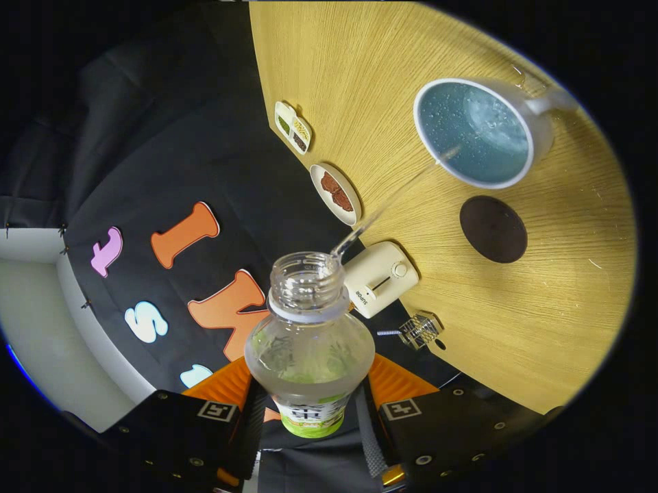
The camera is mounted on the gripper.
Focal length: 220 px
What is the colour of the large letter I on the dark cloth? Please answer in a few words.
Orange
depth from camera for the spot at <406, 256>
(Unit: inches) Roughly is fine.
In this image, the depth of the spot at <406, 256> is roughly 17 in.
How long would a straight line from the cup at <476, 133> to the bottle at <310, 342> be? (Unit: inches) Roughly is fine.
The Euclidean distance from the cup at <476, 133> to the bottle at <310, 342> measures 8 in.
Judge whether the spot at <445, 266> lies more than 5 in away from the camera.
yes
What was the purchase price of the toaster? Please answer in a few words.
It cannot be determined from the photo.
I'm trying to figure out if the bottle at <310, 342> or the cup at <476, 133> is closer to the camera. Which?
The nearer to the camera, of the bottle at <310, 342> and the cup at <476, 133>, is the bottle.
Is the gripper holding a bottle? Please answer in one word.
Yes
